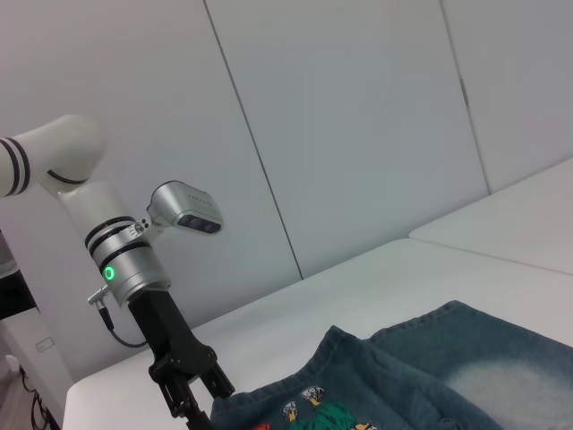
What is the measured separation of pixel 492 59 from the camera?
945 mm

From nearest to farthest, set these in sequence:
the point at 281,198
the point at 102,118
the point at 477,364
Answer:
the point at 477,364 → the point at 102,118 → the point at 281,198

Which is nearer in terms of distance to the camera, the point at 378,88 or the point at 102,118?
the point at 102,118

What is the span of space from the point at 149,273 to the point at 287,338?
0.25 metres

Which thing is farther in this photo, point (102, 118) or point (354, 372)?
point (102, 118)

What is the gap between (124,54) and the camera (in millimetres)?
779

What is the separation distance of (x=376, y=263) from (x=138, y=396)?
400 millimetres

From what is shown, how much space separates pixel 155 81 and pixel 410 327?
49.9 cm

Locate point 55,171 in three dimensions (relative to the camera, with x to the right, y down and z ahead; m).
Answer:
(-0.245, -0.046, 0.569)

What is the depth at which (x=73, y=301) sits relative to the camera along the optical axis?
0.81 m

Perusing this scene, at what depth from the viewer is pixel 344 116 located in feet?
2.92

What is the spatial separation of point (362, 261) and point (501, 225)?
0.22 metres

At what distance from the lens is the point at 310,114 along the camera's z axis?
87.2cm

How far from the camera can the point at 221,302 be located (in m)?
0.88

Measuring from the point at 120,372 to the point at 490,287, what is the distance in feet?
1.71

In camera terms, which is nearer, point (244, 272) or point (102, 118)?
point (102, 118)

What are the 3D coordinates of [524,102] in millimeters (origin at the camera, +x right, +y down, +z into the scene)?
(416, -202, 979)

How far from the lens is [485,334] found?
54.4 cm

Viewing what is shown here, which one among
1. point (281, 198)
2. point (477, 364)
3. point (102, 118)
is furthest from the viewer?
point (281, 198)

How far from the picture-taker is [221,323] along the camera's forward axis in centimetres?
84.0

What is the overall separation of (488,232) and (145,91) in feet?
1.81

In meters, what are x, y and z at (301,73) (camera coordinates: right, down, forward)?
(0.015, -0.224, 0.857)

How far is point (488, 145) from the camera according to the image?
3.194 feet
